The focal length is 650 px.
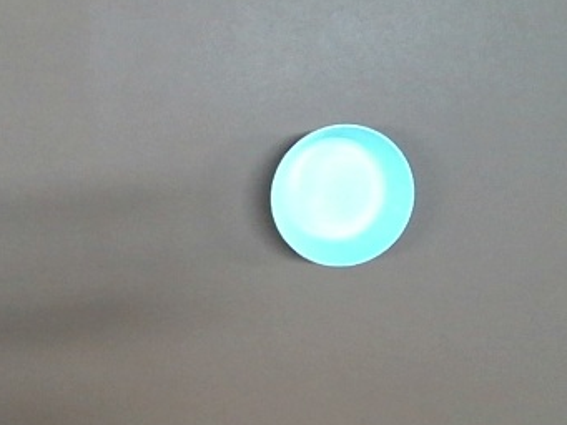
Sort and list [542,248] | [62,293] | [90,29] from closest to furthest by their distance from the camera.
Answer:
[90,29], [62,293], [542,248]

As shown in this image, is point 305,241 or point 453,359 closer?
point 305,241

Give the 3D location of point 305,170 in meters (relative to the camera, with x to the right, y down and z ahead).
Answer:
(0.018, -0.037, 0.587)

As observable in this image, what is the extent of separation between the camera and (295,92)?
0.575m

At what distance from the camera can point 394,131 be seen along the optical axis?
23.28 inches

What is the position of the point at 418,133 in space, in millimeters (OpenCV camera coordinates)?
(116, -69, 593)

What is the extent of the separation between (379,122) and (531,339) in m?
0.256

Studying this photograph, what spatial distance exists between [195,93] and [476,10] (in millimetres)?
248

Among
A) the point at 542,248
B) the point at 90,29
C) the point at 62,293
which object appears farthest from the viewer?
the point at 542,248

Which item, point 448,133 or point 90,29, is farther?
point 448,133

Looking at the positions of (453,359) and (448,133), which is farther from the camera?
(453,359)

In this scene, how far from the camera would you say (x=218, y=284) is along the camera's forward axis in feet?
1.959

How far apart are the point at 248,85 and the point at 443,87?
169 millimetres

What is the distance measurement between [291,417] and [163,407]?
0.127m

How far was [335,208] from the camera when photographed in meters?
0.598

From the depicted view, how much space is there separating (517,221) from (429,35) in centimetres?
18.6

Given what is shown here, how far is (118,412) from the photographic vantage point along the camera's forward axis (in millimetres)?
609

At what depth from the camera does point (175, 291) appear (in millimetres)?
594

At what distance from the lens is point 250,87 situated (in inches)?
22.44

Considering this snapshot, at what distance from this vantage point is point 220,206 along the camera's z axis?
1.918 feet

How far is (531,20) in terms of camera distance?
0.586m

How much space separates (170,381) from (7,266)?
19.0 cm

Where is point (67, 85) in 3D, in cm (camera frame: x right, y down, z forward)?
(-18.9, -11.1, 55.1)
